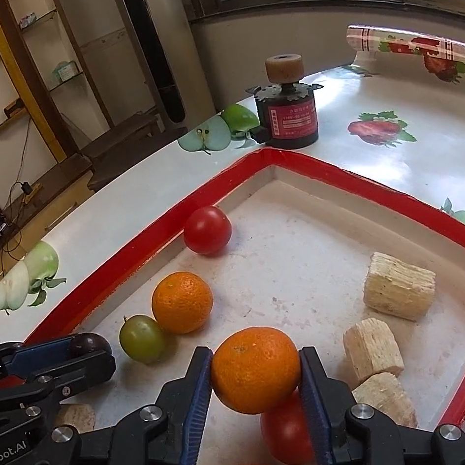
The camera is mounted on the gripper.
- Trimming the picture from its left side, which would disappear sooner: the large round orange at (x=256, y=370) or the green fruit at (x=141, y=337)?
(1) the green fruit
(2) the large round orange
- (1)
- If a strip of tape covers one side edge of the picture far enough to hide the green fruit at (x=141, y=337) but not the large round orange at (x=256, y=370), which edge is it on: right or left?
(1) left
(2) right
- (1)
- If you ran a tape measure from the lens to each object, which of the large round orange at (x=256, y=370) or the red tomato at (x=207, y=229) would give the larger reading?
(1) the large round orange
(2) the red tomato
- (2)
- Would the red tomato at (x=207, y=229) need a longer hook than the large round orange at (x=256, y=370) to pull it in to the camera?
(1) yes
(2) no
- (1)
